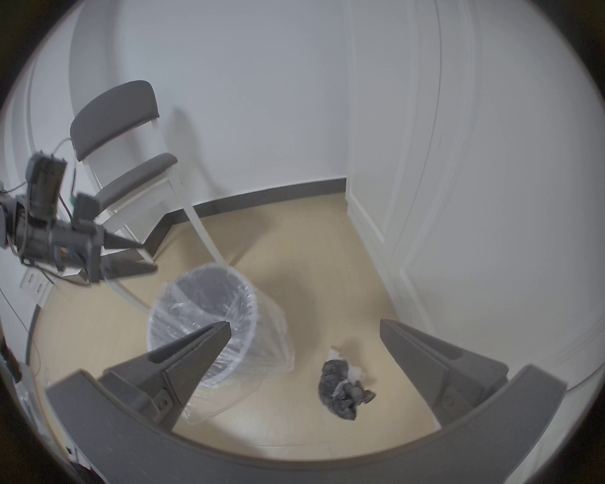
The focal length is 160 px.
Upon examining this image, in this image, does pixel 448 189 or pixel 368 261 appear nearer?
pixel 448 189

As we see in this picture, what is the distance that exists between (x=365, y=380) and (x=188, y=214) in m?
0.65

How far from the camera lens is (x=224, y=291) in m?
0.31

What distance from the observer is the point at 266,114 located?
596 mm

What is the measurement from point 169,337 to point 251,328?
0.564 feet

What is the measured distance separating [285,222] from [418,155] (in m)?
0.62

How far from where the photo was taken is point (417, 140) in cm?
22.7

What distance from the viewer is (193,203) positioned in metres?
0.83

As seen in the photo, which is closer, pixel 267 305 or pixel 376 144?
pixel 267 305

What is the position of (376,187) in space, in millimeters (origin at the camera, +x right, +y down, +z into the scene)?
(212, -160, 430)

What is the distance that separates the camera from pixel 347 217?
2.499ft

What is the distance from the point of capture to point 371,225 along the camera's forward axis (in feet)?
1.65

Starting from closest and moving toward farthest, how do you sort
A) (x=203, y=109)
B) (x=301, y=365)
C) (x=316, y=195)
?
(x=301, y=365) < (x=203, y=109) < (x=316, y=195)

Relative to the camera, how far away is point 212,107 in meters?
0.53

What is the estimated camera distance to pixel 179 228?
85.6cm

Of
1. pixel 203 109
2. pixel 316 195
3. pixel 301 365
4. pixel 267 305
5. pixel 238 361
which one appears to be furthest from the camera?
pixel 316 195

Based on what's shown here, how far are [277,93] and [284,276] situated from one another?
0.76 metres

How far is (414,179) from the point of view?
26.9cm

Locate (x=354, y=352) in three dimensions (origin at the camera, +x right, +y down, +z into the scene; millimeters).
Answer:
(138, 286, 372)

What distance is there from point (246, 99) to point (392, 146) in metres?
0.64

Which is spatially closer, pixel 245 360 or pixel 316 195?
pixel 245 360

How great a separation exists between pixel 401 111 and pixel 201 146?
32.07 inches

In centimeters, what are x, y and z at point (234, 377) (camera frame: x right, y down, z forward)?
(-9.7, 19.0, 18.2)
